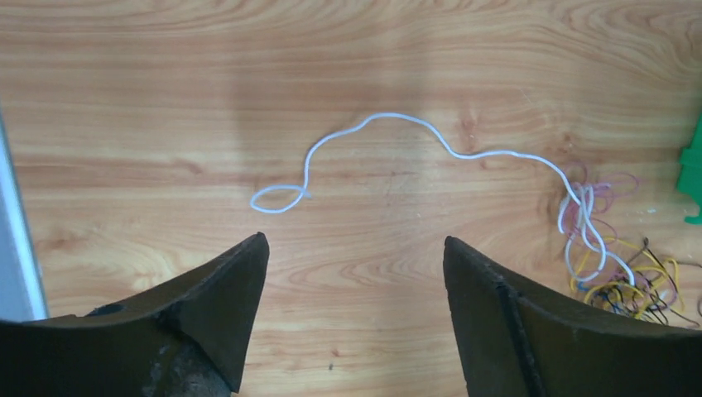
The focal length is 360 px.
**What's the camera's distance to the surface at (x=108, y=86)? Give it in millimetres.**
About 235 mm

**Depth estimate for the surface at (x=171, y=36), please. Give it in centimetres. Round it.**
About 23 cm

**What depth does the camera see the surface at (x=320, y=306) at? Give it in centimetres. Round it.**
About 31 cm

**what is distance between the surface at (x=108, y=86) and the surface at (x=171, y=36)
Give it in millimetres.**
About 53 mm

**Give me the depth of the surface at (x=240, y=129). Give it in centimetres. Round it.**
About 26 cm

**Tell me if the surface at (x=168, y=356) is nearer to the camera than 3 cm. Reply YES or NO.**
NO

